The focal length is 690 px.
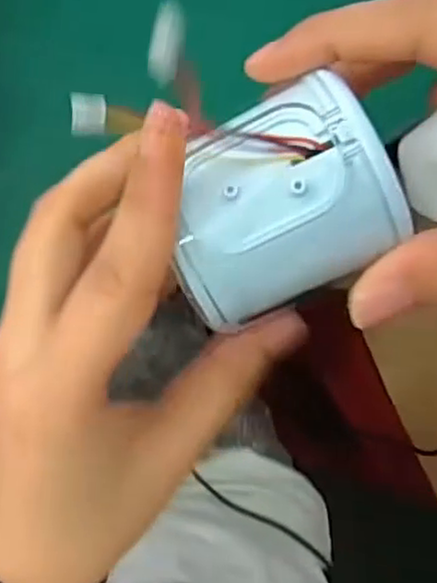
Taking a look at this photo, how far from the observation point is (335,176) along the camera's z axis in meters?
0.171

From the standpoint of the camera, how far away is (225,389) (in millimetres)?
212

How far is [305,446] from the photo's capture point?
23.25 inches

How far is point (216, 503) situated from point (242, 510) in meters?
0.020

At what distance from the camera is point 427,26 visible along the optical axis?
165 mm

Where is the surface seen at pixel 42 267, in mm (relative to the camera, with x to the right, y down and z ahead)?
(-50, -7, 190)

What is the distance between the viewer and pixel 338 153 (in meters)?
0.170

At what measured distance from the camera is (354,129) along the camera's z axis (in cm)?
17.0

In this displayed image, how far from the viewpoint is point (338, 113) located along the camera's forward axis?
171 mm

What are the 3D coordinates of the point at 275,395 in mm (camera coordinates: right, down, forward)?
(45, 87, 600)

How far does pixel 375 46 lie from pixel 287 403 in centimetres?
45.2

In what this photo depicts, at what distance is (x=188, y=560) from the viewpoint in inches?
16.11

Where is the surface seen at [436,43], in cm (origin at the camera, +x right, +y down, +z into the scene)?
(4.9, -5.7, 16.6)

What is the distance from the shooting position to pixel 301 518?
0.502 m
